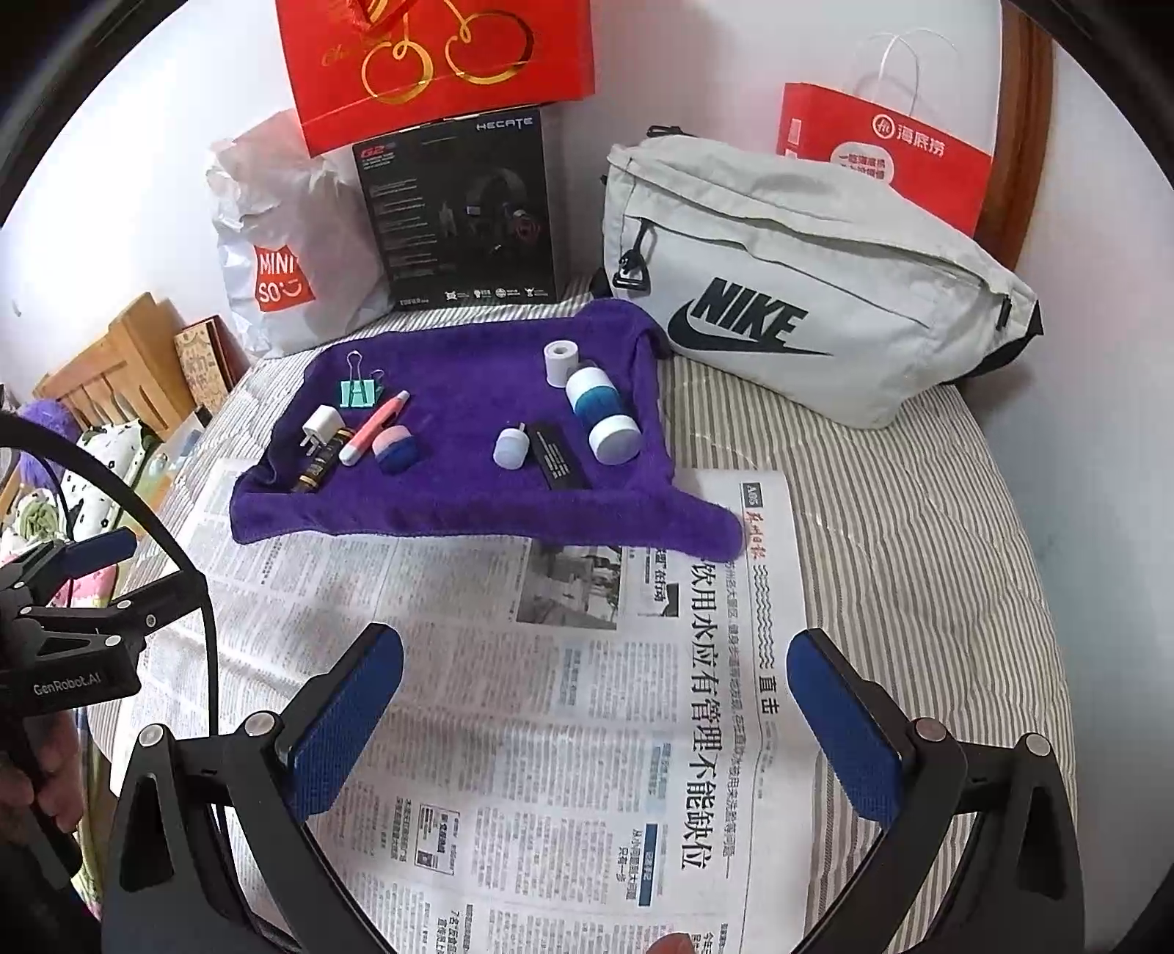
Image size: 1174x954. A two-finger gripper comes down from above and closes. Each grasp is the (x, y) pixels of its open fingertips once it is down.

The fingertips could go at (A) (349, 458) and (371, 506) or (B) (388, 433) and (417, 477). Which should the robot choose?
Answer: B

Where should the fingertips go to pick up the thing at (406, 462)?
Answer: [[368, 472], [429, 440]]

